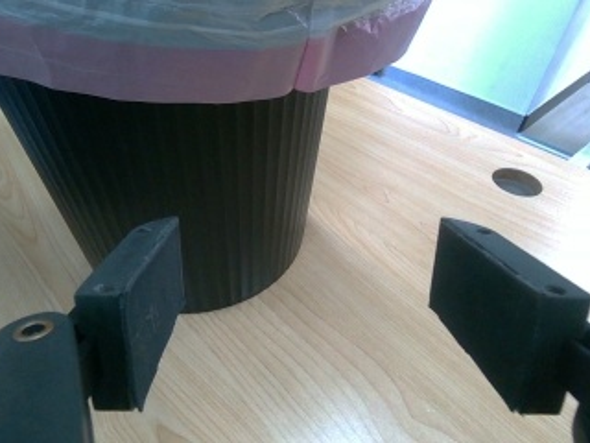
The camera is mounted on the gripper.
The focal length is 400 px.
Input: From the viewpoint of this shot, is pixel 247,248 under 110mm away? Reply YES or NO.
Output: NO
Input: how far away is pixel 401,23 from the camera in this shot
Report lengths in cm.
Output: Maybe 19.4cm.
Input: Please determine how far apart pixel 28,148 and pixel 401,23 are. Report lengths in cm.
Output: About 21.6cm, straight-line.
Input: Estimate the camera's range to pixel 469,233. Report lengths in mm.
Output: Maybe 92mm.
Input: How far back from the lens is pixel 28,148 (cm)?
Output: It's about 22.6cm away.
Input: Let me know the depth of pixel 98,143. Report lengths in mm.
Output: It's roughly 194mm from the lens.
